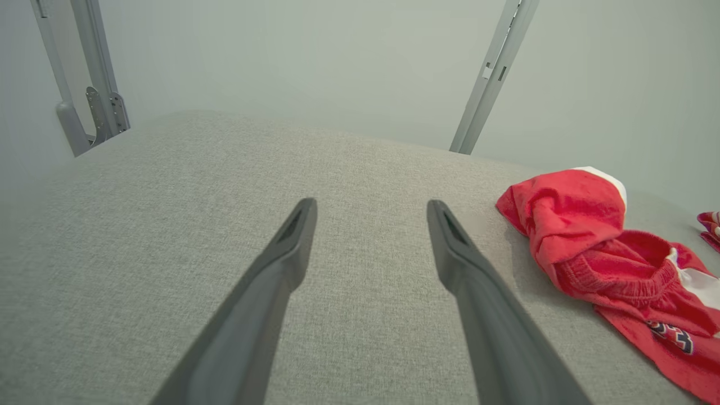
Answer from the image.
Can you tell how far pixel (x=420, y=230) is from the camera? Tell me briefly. Approximately 28.2 centimeters.
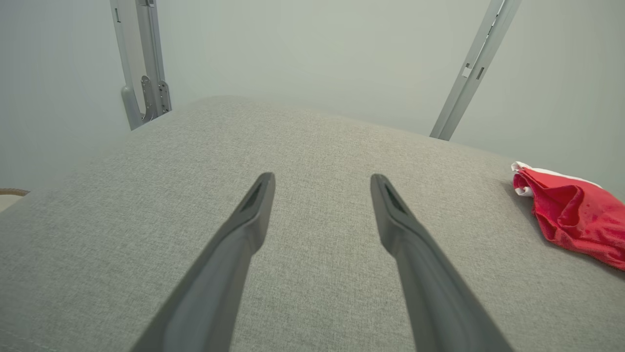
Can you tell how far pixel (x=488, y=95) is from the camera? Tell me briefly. Approximately 71.3 centimeters.
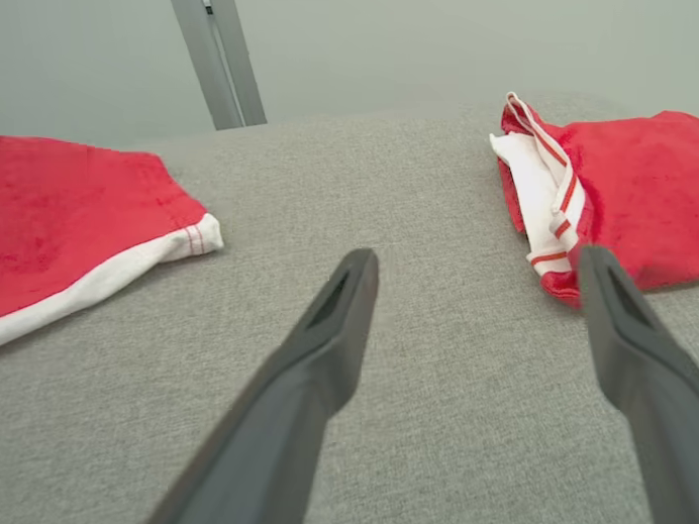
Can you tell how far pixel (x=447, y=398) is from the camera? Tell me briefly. Approximately 21.1 centimeters.
